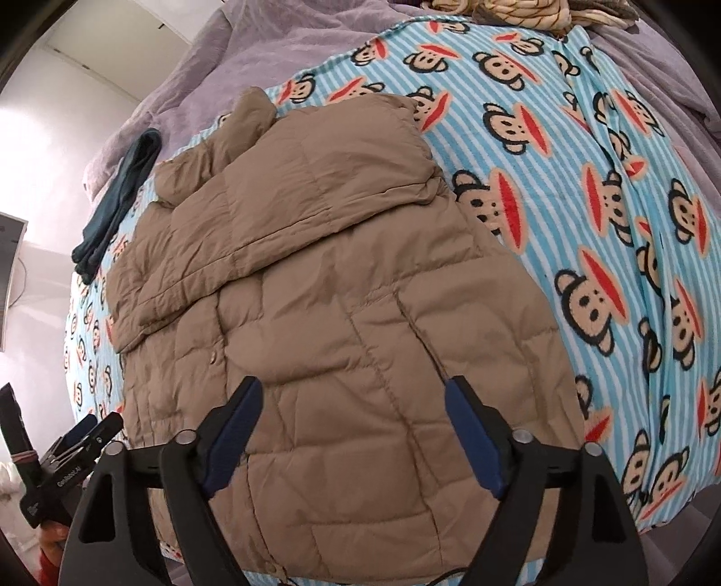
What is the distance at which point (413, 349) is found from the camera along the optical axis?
0.595 feet

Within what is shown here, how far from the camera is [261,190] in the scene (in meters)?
0.24

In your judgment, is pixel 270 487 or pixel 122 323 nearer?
pixel 270 487

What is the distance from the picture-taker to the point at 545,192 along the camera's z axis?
187mm

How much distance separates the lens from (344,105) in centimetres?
24.3

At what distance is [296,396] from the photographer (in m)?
0.20

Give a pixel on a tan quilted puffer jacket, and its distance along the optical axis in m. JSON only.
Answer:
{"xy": [315, 288], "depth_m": 0.218}

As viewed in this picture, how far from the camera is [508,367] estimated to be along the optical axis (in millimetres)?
156

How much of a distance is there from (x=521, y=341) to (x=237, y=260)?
244 mm

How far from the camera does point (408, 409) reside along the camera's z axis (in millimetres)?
171

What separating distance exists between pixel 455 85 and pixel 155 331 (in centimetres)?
48.8

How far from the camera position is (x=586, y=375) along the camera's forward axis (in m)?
0.15

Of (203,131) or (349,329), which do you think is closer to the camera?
(349,329)

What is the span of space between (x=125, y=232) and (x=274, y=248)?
1.662ft

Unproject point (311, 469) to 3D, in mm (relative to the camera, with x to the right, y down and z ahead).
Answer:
(-32, 125, 186)

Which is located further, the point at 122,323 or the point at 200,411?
the point at 122,323

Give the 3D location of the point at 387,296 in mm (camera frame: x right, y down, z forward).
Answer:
(25, -8, 196)

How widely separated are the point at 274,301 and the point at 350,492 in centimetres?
16.7
